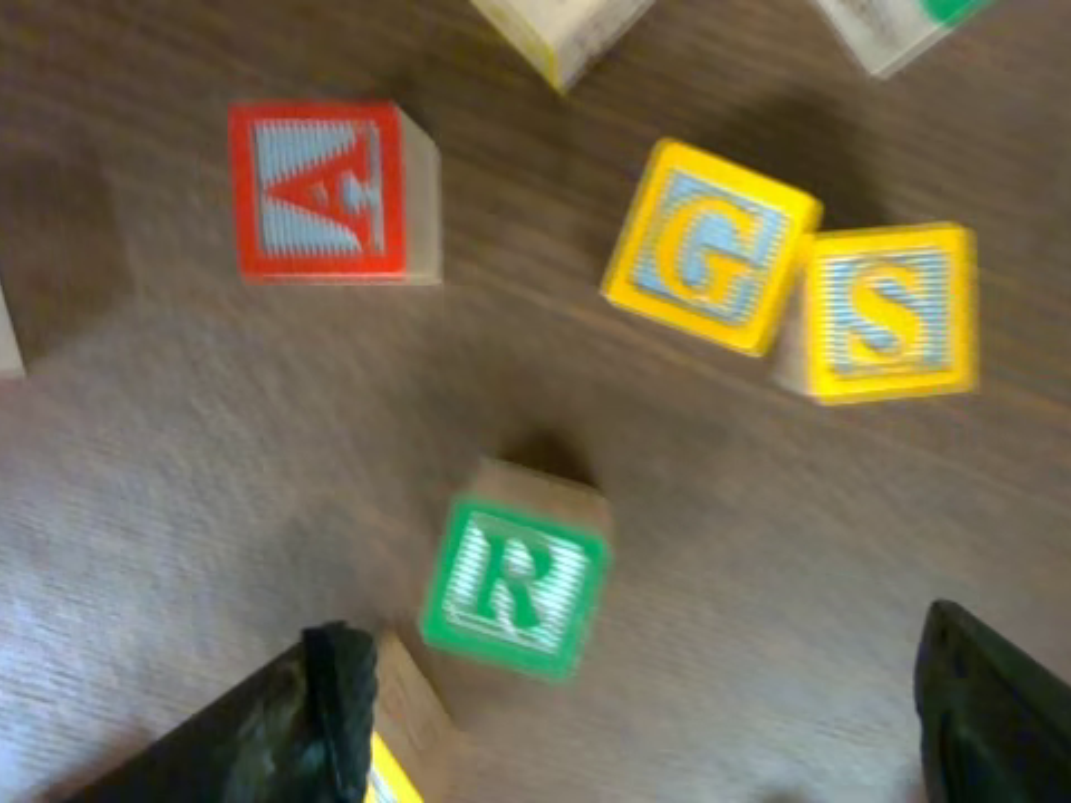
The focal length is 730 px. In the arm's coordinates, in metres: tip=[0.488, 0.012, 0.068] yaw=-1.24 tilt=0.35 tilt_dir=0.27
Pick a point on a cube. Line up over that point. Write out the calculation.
Cube: pixel (523, 560)
Where the gripper would land: (610, 554)
Offset right in the image ≈ -0.017 m
Offset up in the image ≈ 0.000 m
Image right, in the arm's axes = (cos(yaw), sin(yaw)) = (cos(-1.24), sin(-1.24)) = (0.325, -0.946)
Image up, in the arm's axes = (-sin(yaw), cos(yaw)) = (0.946, 0.325)
Move = offset right · image right + offset up · image up = -0.017 · (0.325, -0.946) + 0.000 · (0.946, 0.325) = (-0.006, 0.016) m
Goal = tip + move = (0.488, 0.012) + (-0.006, 0.016) = (0.482, 0.028) m
Distance to move = √((-0.006)² + 0.016²) = 0.017 m
Lined up already (within 0.02 m)? 0.017 < 0.02, so yes
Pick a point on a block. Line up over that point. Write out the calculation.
Block: pixel (335, 159)
Where the gripper would land: (610, 554)
Offset right in the image ≈ -0.049 m
Offset up in the image ≈ 0.073 m
Image right, in the arm's axes = (cos(yaw), sin(yaw)) = (cos(-1.24), sin(-1.24)) = (0.325, -0.946)
Image up, in the arm's axes = (-sin(yaw), cos(yaw)) = (0.946, 0.325)
Move = offset right · image right + offset up · image up = -0.049 · (0.325, -0.946) + 0.073 · (0.946, 0.325) = (0.053, 0.070) m
Goal = tip + move = (0.488, 0.012) + (0.053, 0.070) = (0.541, 0.082) m
Distance to move = √(0.053² + 0.070²) = 0.088 m
Lined up already (within 0.02 m)? 0.088 ≥ 0.02, so no
